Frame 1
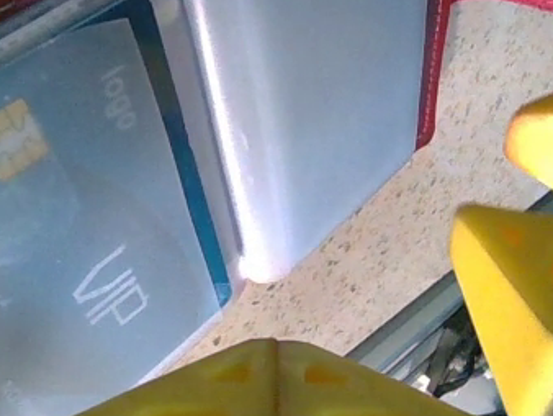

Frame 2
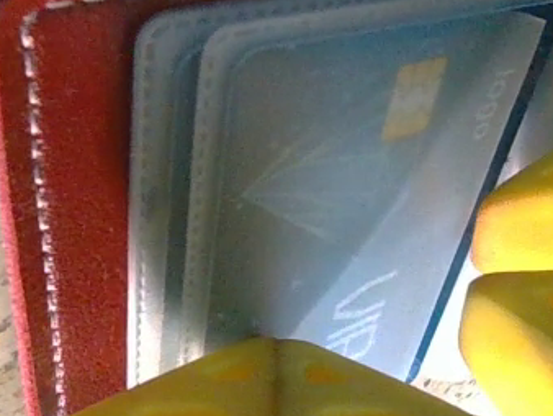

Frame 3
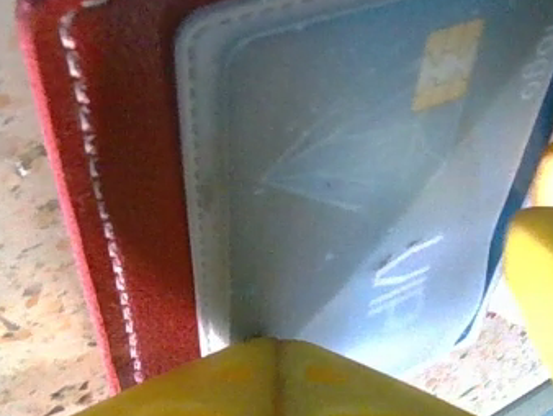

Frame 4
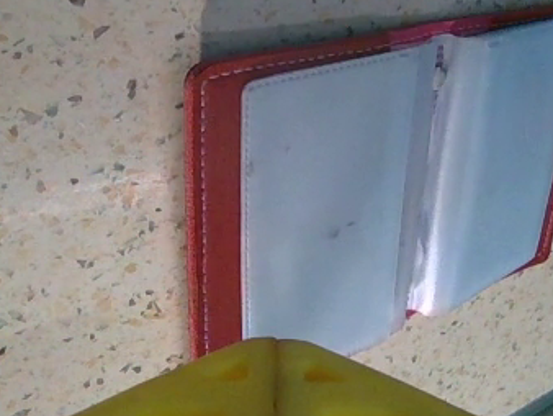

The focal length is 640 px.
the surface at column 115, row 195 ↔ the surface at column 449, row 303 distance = 126 mm
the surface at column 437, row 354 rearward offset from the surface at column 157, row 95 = 118 mm
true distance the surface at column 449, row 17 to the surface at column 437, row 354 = 135 mm
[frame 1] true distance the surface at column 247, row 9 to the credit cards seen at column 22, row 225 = 50 mm
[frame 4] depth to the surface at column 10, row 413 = 153 mm
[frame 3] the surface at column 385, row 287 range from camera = 99 mm
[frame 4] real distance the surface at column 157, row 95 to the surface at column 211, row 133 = 14 mm
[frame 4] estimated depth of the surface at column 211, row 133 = 140 mm
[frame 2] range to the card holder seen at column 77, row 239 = 67 mm
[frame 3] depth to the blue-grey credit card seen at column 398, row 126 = 75 mm
